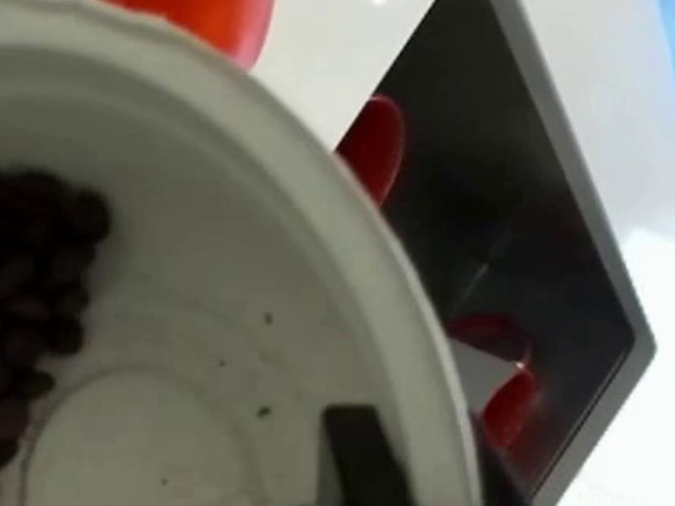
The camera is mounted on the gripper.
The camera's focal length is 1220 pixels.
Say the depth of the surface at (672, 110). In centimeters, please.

Depth: 75.3 centimeters.

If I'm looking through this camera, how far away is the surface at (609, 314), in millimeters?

Somewhere near 892 millimeters.

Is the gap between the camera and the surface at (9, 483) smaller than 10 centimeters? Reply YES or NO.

NO

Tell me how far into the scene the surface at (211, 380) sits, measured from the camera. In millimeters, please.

It's 187 millimeters away.

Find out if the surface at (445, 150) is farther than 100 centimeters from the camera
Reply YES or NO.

NO

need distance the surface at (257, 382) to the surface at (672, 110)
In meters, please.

~0.615 meters

